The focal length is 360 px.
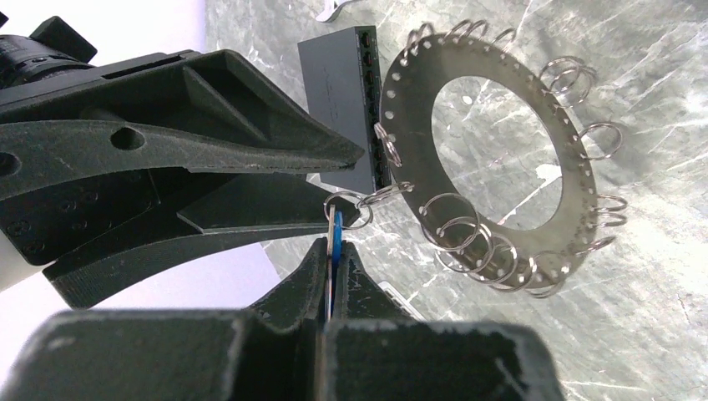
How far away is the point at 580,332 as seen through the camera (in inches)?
10.27

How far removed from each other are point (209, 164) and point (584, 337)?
0.916ft

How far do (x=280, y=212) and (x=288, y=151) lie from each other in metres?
0.034

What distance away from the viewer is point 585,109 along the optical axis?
215 millimetres

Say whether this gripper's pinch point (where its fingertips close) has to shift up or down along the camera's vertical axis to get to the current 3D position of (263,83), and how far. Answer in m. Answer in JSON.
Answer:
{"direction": "up", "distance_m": 0.069}

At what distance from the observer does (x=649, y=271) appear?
0.214 metres

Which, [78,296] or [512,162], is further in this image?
[512,162]

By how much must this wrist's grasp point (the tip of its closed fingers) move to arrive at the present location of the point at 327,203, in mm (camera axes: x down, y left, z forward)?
(-17, 5, 14)

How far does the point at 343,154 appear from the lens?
138mm

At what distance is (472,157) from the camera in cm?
28.9

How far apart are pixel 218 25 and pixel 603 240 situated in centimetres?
63.4

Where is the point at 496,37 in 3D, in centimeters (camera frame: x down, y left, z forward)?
(-11.3, -9.8, 24.4)

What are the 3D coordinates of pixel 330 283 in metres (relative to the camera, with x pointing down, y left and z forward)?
(0.022, 0.006, 0.098)

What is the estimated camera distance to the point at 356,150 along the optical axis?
0.141 metres

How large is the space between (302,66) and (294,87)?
3.15 inches

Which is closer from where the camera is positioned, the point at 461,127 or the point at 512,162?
the point at 512,162

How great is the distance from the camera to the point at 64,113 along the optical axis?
0.118 meters

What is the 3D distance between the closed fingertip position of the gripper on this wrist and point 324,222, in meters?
0.012

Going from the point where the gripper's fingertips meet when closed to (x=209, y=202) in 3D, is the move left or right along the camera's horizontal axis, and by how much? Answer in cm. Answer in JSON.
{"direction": "left", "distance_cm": 5.8}

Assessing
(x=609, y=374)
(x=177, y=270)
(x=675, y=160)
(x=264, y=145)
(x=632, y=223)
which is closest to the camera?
(x=264, y=145)

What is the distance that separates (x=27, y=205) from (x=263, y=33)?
438 millimetres

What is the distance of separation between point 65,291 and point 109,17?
66.6 centimetres

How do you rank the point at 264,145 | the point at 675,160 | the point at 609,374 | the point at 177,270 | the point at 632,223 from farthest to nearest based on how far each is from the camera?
the point at 177,270
the point at 609,374
the point at 632,223
the point at 675,160
the point at 264,145

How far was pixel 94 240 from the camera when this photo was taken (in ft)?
0.475

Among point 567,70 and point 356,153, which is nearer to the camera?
point 356,153

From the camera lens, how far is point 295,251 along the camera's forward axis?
0.643 m

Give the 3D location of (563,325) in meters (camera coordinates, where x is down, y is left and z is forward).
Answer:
(0.093, -0.159, 0.270)
